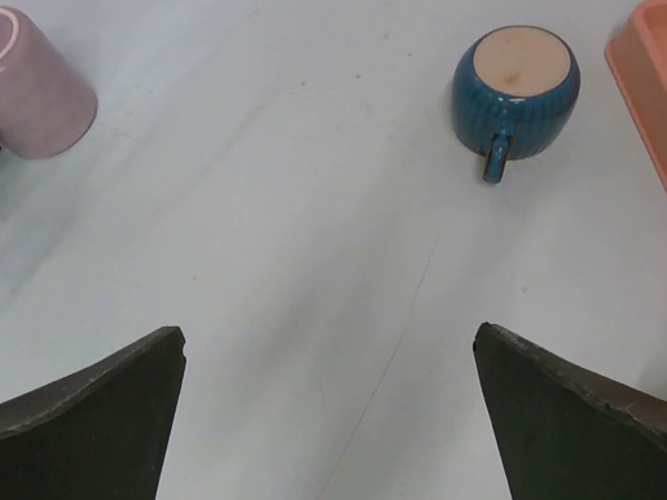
Which way should a virtual pan shift the view, right or left, so that the mug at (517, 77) drifts toward the centre?
Answer: Right
From the camera's view, to sweep the mug away from the gripper, do you sweep to the right?
Answer: Yes
